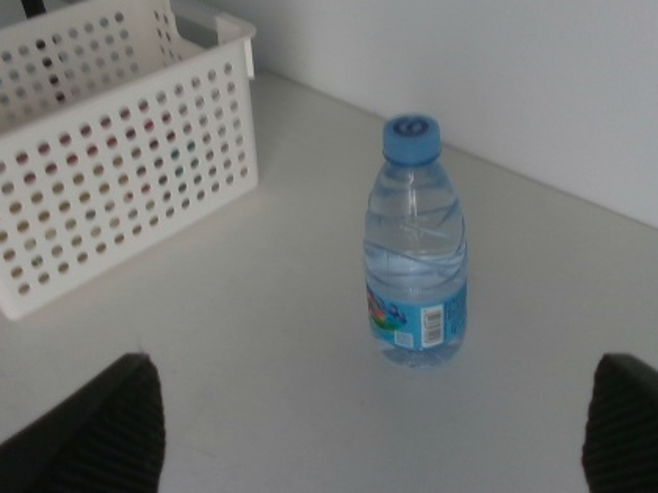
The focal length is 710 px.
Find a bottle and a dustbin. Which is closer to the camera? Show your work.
Bottle: at (415, 243), depth ~ 40.6 cm
Dustbin: at (75, 149), depth ~ 49.2 cm
Depths: 40.6 < 49.2
Answer: bottle
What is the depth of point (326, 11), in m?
0.707
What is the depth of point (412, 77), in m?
0.669
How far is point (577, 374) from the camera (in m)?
0.455
